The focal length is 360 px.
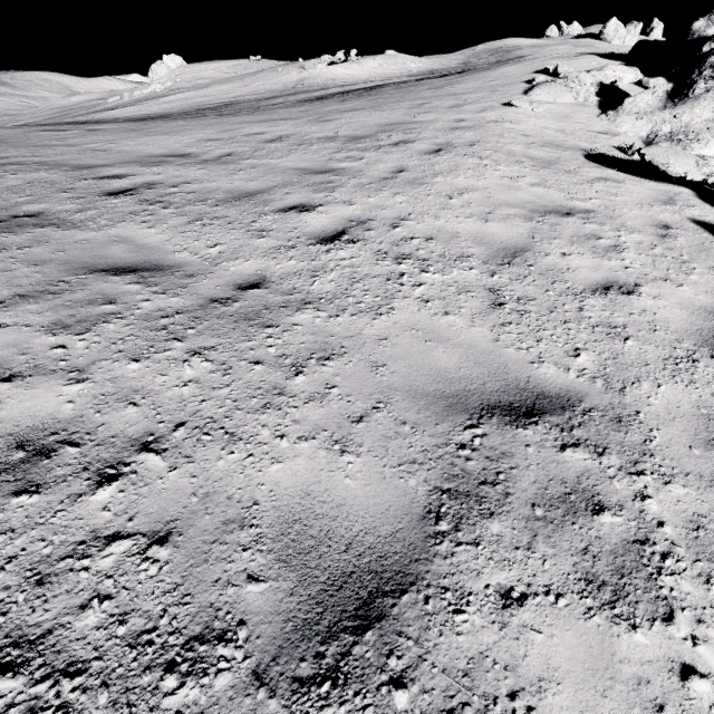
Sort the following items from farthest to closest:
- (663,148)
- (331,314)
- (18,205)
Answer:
(663,148), (18,205), (331,314)

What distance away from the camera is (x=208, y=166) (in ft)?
23.4

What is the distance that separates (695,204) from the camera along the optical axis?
597cm

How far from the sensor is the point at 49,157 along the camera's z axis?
8.12m

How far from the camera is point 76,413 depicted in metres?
2.29

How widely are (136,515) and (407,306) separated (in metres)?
2.72

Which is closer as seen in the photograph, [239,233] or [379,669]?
[379,669]

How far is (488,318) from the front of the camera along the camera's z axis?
135 inches

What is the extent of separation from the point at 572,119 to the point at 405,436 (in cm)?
1146

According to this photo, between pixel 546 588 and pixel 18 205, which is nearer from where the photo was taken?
pixel 546 588

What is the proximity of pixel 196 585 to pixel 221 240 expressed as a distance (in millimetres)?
3997

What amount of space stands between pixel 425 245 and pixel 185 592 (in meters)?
4.04

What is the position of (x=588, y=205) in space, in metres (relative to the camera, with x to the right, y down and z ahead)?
(3.58, -2.34, 5.53)

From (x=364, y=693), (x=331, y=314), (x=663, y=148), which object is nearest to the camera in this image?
(x=364, y=693)

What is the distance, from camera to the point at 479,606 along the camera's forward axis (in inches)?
62.8

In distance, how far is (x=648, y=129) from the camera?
9.12 metres

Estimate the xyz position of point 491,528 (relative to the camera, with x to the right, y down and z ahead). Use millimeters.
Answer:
(706, 900, 1876)

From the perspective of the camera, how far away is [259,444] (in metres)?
2.20

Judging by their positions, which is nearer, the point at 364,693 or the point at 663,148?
the point at 364,693

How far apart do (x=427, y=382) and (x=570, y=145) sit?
27.9ft

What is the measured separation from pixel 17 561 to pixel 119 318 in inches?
81.2

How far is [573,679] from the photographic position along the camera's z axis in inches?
55.8

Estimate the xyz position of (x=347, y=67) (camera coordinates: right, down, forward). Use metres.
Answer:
(-1.01, -30.76, 37.94)
